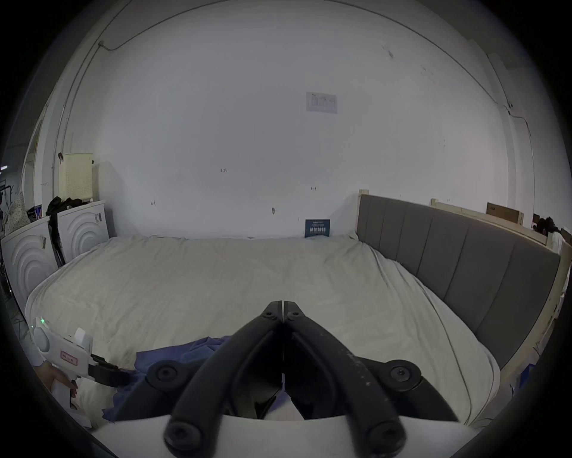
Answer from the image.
The distance between the camera and the spot at pixel (205, 309) comes out to 43.3 cm.
The spot at pixel (205, 168) appears at a camera distance of 104.6 cm.
The camera sees the spot at pixel (225, 175) at a depth of 106.8 cm.
Measured from the camera, the spot at pixel (152, 222) is 111.6 cm away.
Looking through the camera, the spot at pixel (355, 292) is about 50.3 cm away.
